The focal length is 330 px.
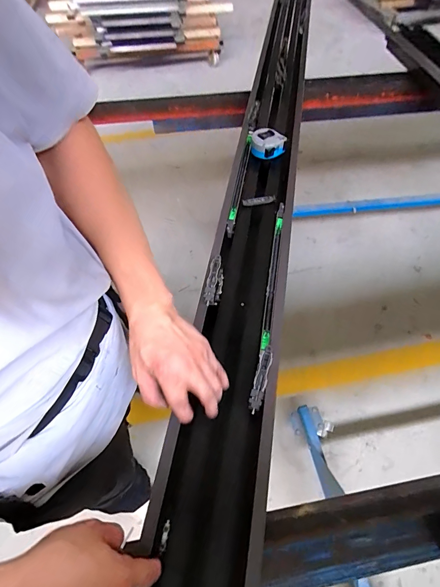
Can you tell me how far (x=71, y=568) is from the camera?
11.30 inches

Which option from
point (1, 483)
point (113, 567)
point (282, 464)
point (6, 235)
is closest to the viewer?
point (6, 235)

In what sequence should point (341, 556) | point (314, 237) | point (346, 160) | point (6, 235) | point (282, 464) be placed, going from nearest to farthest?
1. point (6, 235)
2. point (341, 556)
3. point (282, 464)
4. point (314, 237)
5. point (346, 160)

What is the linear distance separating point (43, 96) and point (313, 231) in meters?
1.523

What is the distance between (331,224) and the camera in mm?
1733

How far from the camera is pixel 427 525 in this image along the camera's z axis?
0.453 meters

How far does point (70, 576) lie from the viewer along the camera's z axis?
11.17 inches

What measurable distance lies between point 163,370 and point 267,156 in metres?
0.552

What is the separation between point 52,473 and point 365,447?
3.879 ft

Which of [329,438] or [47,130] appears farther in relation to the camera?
[329,438]

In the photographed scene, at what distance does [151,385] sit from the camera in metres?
0.398

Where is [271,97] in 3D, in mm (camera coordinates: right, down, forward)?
(149, -573, 963)

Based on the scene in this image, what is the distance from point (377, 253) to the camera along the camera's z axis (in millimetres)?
1725

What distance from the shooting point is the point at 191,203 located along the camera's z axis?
189.2cm

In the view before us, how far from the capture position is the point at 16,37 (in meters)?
0.262

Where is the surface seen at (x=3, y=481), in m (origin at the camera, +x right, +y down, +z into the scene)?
(-0.222, 0.192, 0.337)

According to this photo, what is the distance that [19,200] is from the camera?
26.4 cm

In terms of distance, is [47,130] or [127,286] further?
[127,286]

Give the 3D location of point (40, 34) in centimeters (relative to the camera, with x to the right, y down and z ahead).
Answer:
(-15.3, -22.1, 28.1)

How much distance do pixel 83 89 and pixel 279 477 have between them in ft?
4.179

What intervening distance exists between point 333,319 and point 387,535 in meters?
1.237

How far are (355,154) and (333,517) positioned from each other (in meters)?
2.147

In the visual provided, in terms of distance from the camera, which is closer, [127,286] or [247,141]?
[127,286]
